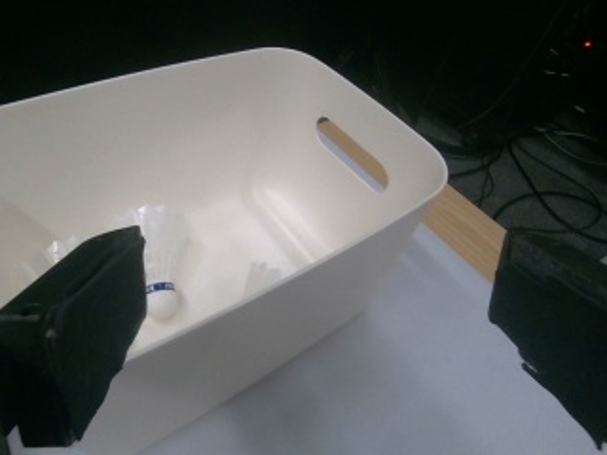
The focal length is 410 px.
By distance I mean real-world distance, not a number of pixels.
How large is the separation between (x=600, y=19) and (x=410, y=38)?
0.787 meters

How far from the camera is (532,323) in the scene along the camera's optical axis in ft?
0.267

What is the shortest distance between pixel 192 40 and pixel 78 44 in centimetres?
31.7

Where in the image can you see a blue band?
(158,287)

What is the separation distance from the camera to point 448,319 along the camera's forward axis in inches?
13.98

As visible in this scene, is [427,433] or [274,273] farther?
[274,273]

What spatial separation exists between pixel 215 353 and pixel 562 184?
67.50 inches

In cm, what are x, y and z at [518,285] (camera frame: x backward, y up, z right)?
(-8.4, -1.1, 4.2)

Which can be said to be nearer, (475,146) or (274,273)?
(274,273)

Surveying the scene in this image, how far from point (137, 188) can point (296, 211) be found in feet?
0.476

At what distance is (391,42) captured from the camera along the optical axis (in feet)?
4.578

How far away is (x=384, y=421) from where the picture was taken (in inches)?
11.48

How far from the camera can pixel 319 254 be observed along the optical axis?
37.4 cm

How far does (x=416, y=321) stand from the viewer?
34.9 centimetres

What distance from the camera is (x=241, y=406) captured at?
0.281m

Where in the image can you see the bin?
(188,122)

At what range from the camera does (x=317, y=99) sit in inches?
12.86

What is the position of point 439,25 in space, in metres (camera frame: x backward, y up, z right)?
(-1.284, 0.619, 0.413)

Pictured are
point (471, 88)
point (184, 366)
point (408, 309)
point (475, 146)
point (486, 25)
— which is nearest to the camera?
point (184, 366)
